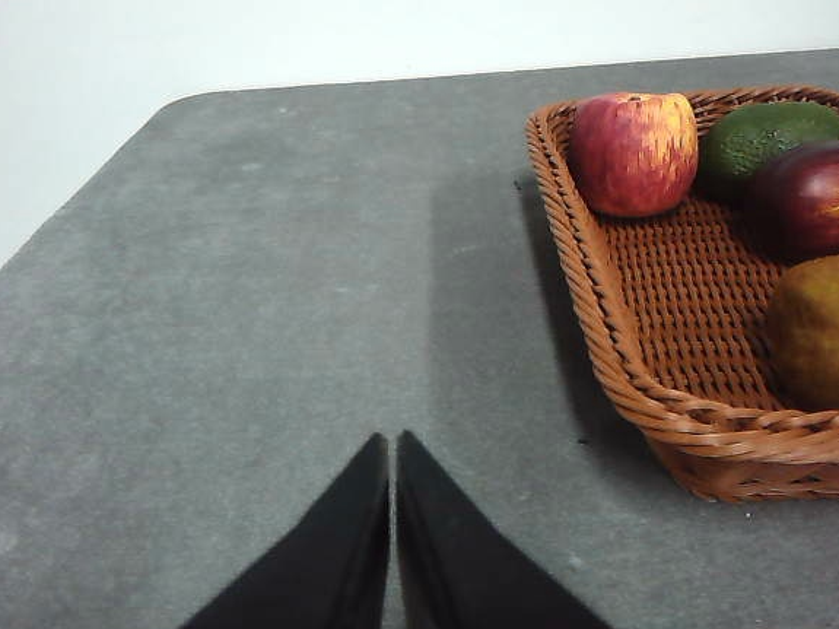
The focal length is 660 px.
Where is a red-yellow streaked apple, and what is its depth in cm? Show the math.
Position in the image: (633, 139)
Endpoints: (632, 94), (632, 216)
Apparent size = 216 − 94 = 122 px
Actual size ≈ 6.7 cm
Distance = focal length × actual size / apparent size = 660 × 6.7 / 122 = 36.2 cm
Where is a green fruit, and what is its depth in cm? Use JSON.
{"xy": [756, 132], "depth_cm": 37.0}
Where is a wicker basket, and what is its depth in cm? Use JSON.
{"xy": [671, 288], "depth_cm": 33.5}
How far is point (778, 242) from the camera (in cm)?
33.4
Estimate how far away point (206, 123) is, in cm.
64.8
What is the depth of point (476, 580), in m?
0.076
